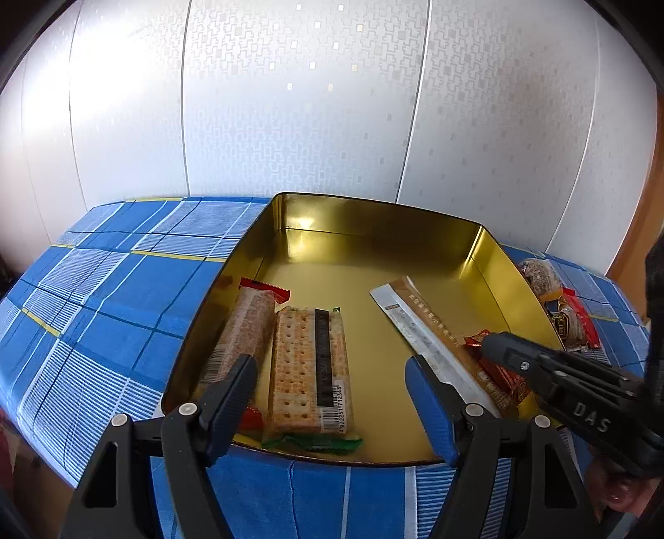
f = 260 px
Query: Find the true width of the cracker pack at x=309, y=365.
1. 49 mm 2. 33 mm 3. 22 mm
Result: 1. 49 mm
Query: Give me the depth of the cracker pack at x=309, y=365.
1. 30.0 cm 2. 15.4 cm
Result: 2. 15.4 cm
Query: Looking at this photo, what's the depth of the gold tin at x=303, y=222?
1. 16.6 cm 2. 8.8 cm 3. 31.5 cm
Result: 3. 31.5 cm
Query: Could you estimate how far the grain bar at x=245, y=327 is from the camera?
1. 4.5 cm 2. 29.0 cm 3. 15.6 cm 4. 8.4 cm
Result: 3. 15.6 cm
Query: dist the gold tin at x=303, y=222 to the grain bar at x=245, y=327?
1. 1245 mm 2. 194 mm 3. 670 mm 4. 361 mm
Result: 2. 194 mm
